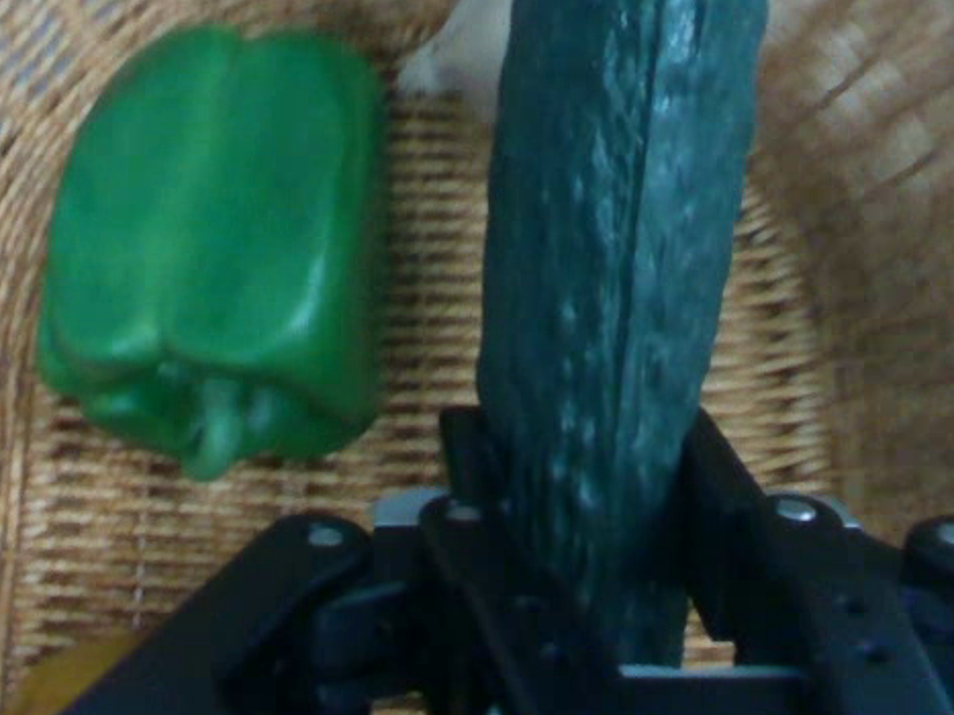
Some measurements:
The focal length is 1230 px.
<question>Drag the green pepper at [213, 278] horizontally toward the nearest side edge of the frame. Which of its sides is at the front, right or left? Answer in JSON.</question>
<answer>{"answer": "left"}</answer>
<question>From the viewpoint of someone looking back toward the camera, is the green pepper at [213, 278] on their left or right? Answer in JSON.</question>
<answer>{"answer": "right"}</answer>
